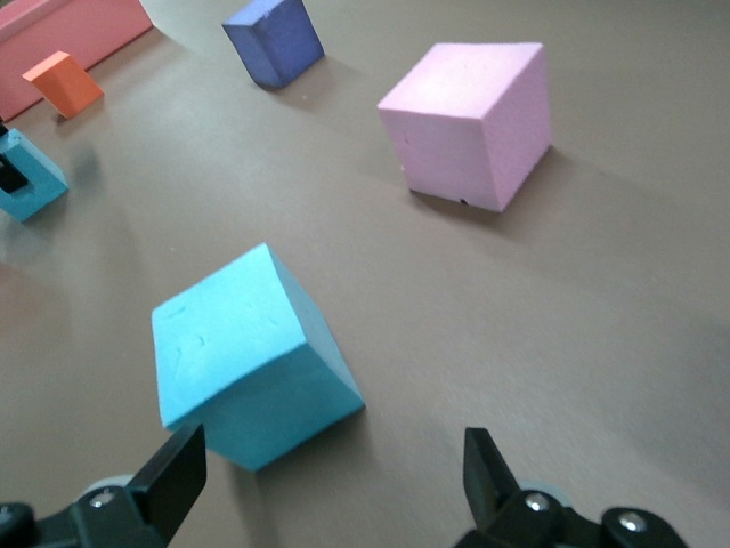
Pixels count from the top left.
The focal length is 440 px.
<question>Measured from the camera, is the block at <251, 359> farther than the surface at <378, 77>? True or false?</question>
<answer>false</answer>
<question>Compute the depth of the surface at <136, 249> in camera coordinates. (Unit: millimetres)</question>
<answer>It's roughly 350 millimetres from the lens.</answer>
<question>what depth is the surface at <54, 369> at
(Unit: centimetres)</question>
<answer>I'd say 29.3 centimetres.</answer>
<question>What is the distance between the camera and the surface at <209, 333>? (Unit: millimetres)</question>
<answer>The surface at <209, 333> sits about 173 millimetres away.</answer>
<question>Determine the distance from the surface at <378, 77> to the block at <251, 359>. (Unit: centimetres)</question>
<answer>Close to 30.8 centimetres.</answer>
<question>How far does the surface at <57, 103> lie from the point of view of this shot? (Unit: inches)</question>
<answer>I'd say 23.8 inches.</answer>
